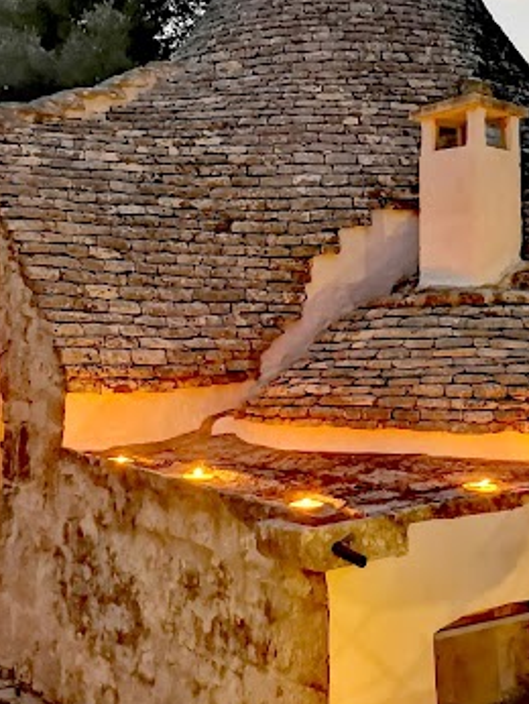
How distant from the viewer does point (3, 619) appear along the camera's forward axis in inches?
350

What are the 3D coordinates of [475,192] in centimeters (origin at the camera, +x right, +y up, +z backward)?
(216, 164, -880)

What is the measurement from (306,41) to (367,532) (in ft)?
28.9

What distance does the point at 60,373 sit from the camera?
318 inches

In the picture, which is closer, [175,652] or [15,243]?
[175,652]

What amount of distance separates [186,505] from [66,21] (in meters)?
16.9

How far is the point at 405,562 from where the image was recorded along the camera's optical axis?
5336mm

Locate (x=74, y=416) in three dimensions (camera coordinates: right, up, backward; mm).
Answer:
(-1715, -573, -8127)

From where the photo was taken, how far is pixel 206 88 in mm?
11838

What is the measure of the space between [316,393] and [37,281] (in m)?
2.84

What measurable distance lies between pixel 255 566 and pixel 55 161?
5795mm

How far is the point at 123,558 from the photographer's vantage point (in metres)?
7.08

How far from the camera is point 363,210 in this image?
1030 cm

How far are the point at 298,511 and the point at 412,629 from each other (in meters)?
1.00

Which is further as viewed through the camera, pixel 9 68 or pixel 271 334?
pixel 9 68

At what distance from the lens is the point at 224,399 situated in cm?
930

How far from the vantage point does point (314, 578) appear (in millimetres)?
5069

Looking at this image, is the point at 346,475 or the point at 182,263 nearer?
the point at 346,475

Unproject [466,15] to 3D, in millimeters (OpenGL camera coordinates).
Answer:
(3128, 5210, -13167)

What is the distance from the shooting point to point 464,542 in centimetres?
561

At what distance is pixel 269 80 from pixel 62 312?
5.09 metres

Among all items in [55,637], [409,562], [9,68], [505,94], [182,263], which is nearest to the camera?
[409,562]

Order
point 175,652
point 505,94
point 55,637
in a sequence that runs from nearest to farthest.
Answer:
point 175,652 < point 55,637 < point 505,94
